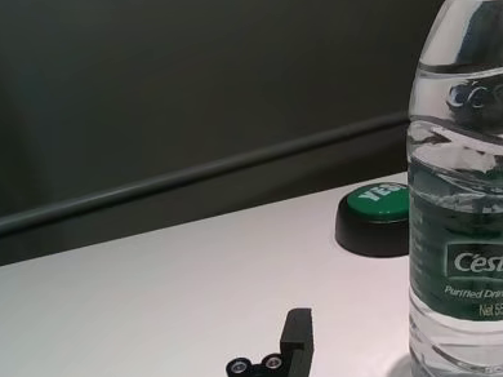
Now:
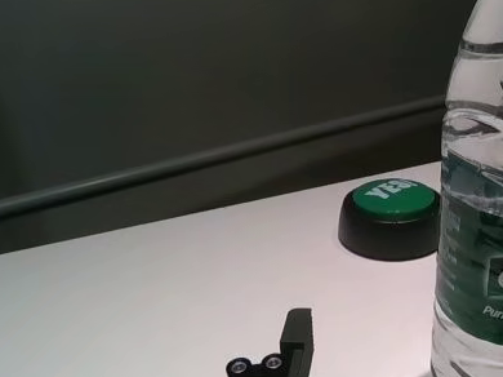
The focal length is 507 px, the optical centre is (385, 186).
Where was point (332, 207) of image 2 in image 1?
[328, 210]
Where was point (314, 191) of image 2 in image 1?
[313, 196]
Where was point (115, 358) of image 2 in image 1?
[135, 346]
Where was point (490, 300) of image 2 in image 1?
[450, 280]
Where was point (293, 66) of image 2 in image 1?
[295, 77]
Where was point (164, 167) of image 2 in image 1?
[174, 177]
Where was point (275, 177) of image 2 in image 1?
[280, 184]
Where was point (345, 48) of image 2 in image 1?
[345, 58]
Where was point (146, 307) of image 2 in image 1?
[161, 302]
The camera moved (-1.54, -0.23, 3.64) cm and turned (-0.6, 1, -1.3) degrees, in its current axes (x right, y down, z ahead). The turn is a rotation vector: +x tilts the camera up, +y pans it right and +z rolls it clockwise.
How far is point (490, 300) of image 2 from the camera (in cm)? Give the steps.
In image 1: (450, 280)
Lens distortion: small
Corrected for the turn = (450, 280) rotated by (0.6, -1, 1.3) degrees = (439, 276)
Shift in x = 439 - 490 = -51 px
Pixels from centre = 439 - 385 = 54 px
Depth = (focal length * move right - pixels from centre * move ahead) / shift = (507 * (-1.54) - 54 * 3.64) / (-51) = (-780.78 - 196.56) / (-51) = -977.34 / (-51) = 19.2 cm
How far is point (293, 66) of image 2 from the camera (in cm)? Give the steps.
In image 1: (295, 77)
Lens distortion: small
Corrected for the turn = (295, 77) rotated by (0.6, -1, 1.3) degrees = (288, 69)
Shift in x = 288 - 293 = -5 px, too small to triangulate
Estimated depth ~ 97.4 cm
